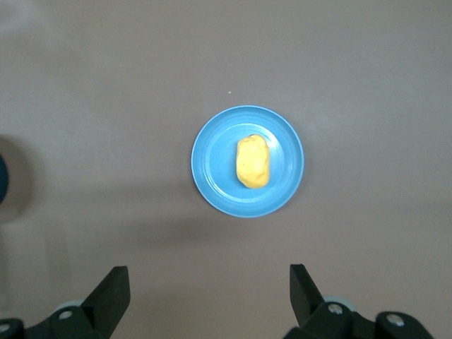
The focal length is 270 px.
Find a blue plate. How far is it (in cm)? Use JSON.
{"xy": [214, 153], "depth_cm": 49.8}
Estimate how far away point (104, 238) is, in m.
0.529
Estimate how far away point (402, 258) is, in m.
0.495
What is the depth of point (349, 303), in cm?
50.7
